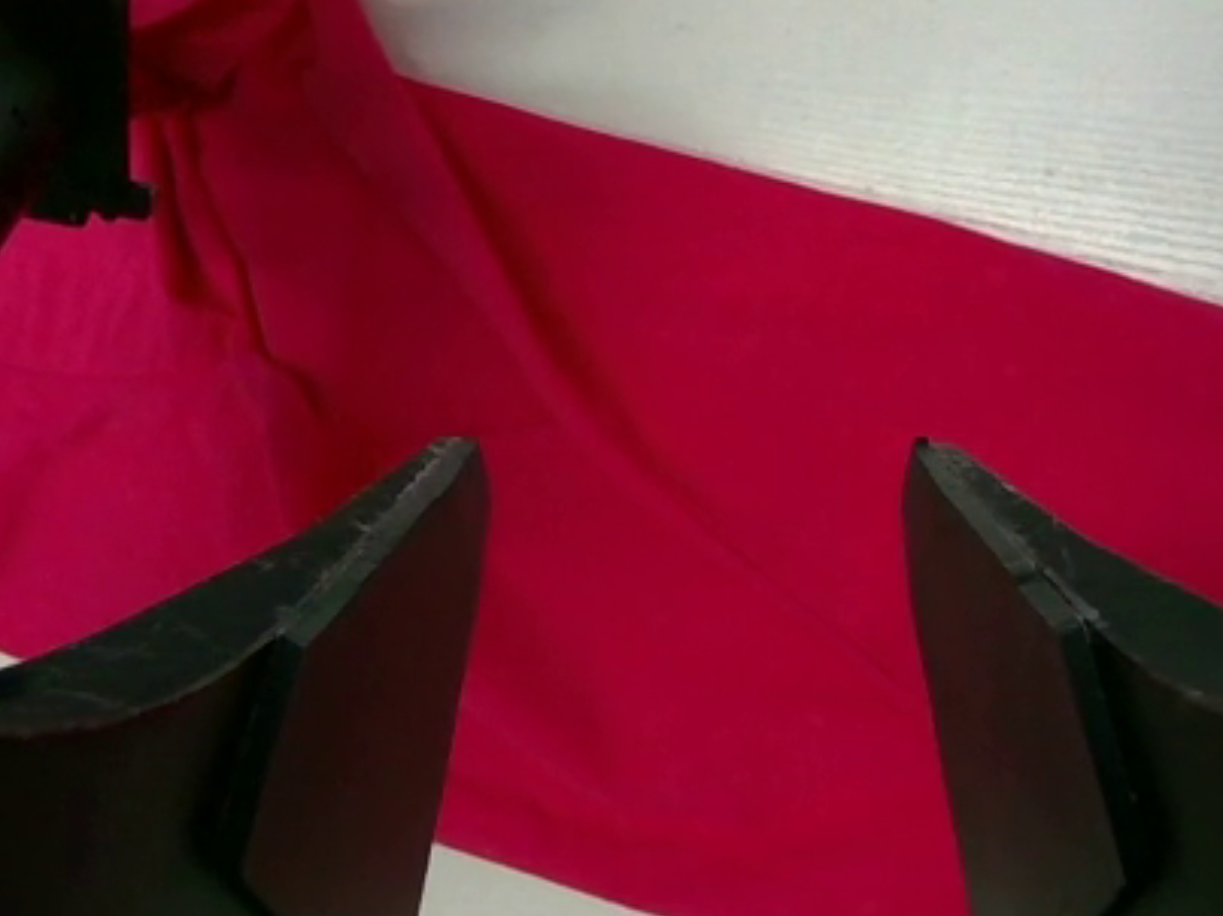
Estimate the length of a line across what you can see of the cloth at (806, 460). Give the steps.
Physical span ≈ 21.4 cm
Opposite edges: (613, 897), (916, 215)
Apparent span = √((916 − 613)² + (897 − 215)²) = 746 px
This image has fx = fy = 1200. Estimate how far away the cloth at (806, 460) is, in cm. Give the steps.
Depth = focal length × physical span ÷ apparent span = 1200 × 21.4 ÷ 746 = 34.4 cm
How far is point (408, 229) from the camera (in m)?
0.40
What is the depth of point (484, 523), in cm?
14.5
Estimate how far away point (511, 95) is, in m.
0.39
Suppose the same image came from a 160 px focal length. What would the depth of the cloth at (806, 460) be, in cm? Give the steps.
Depth = focal length × physical span ÷ apparent span = 160 × 21.4 ÷ 746 = 4.6 cm
